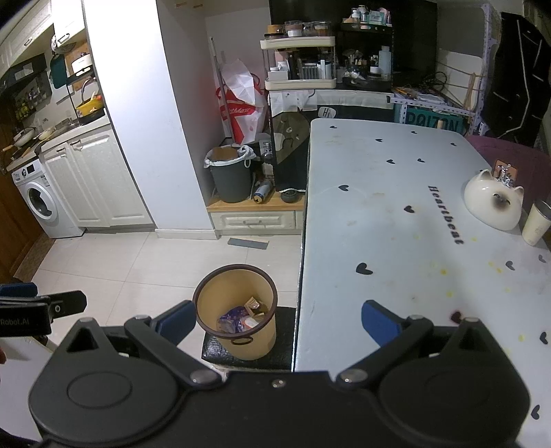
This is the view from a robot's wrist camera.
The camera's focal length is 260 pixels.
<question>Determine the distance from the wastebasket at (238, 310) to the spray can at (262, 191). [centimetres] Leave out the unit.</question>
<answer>74.2</answer>
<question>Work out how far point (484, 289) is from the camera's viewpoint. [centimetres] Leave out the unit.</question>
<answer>37.7</answer>
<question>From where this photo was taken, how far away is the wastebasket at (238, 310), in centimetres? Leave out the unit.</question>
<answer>87.3</answer>
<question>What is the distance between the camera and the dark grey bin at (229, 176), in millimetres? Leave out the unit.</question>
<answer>1313</answer>
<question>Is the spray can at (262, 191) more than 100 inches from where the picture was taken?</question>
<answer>no</answer>
